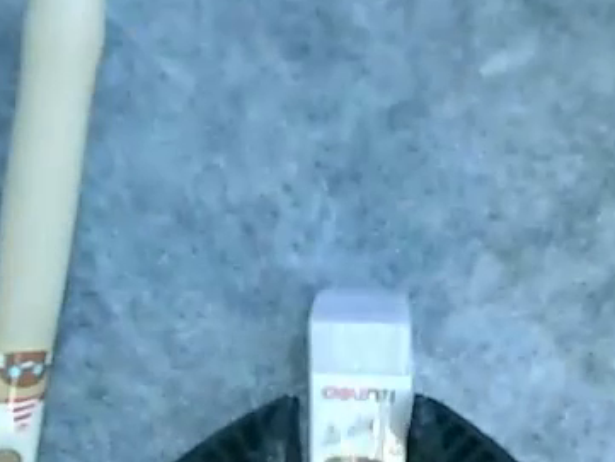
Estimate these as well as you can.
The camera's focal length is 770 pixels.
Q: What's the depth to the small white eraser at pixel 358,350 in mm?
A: 115 millimeters
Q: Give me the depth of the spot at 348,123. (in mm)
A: 123 millimeters
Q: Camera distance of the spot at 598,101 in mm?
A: 119 millimeters
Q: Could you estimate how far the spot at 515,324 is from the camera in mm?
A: 130 millimeters
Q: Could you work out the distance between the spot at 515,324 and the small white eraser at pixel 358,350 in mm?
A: 32 millimeters
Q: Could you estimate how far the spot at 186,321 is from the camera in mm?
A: 135 millimeters
